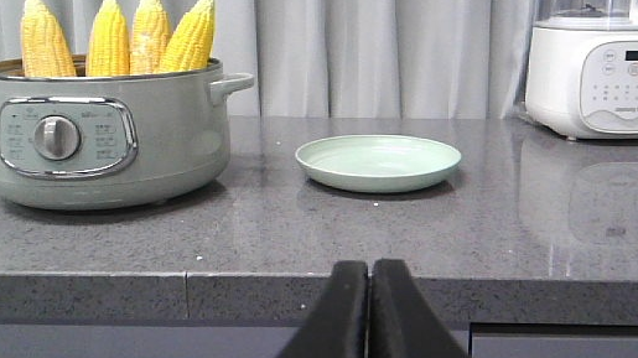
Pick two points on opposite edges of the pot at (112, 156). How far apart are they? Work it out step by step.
Actual size ≈ 12.3 cm
Opposite edges: (111, 207), (114, 77)
Size in the image = √((114 - 111)² + (207 - 77)²) = 130 px
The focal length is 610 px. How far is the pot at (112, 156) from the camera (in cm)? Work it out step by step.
Depth = focal length · actual size / size in the image = 610 · 12.3 / 130 = 57.7 cm
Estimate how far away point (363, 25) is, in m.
1.07
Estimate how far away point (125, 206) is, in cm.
59.7
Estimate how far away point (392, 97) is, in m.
1.09
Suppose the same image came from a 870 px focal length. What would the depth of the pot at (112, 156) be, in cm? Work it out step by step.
Depth = focal length · actual size / size in the image = 870 · 12.3 / 130 = 82.3 cm
